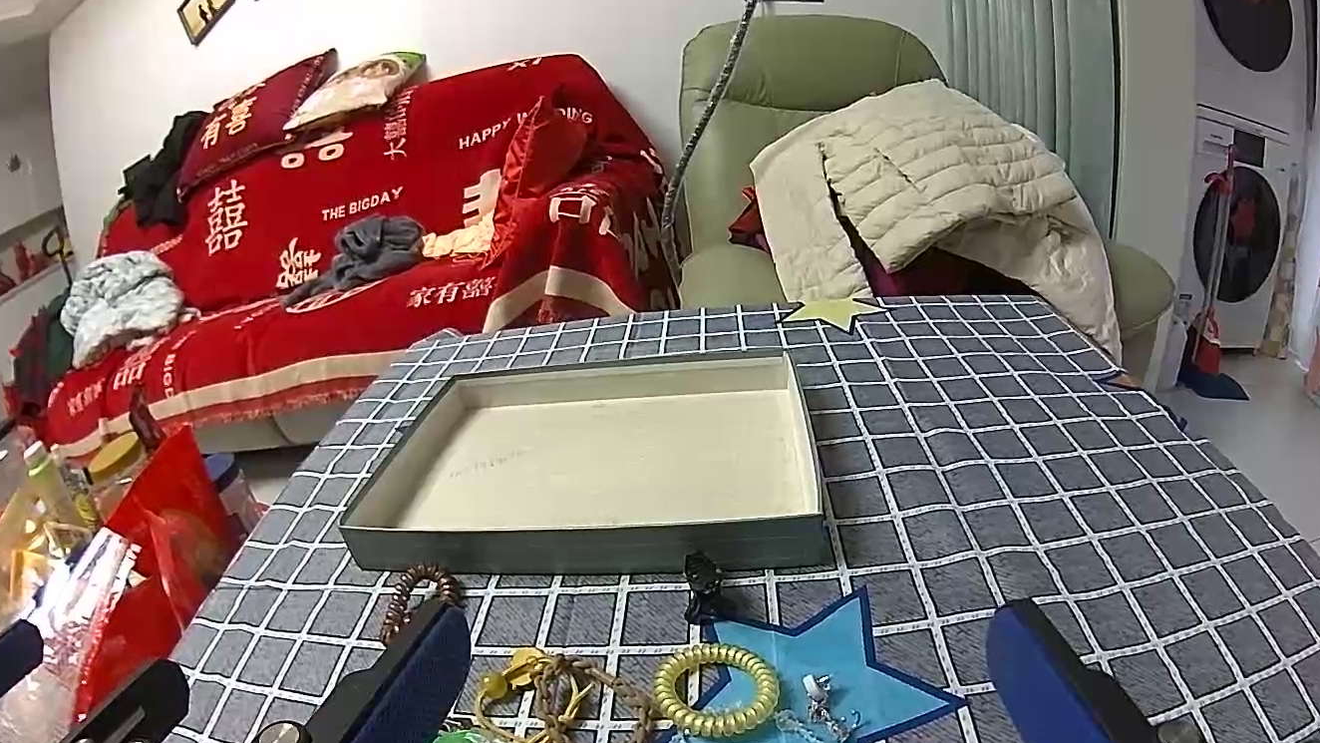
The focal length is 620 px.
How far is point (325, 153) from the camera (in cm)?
153.2
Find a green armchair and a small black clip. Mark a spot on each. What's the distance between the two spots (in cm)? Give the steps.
Green armchair: at (800, 68), depth ≈ 134.6 cm
Small black clip: at (705, 576), depth ≈ 30.1 cm
Difference across the image ≈ 100.9 cm
Depth difference = 134.6 − 30.1 = 104.5 cm
Total distance = √(difference across the image² + depth difference²) = √(100.9² + 104.5²) = 145.3 cm
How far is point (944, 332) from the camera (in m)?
0.594
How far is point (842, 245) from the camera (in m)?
0.853
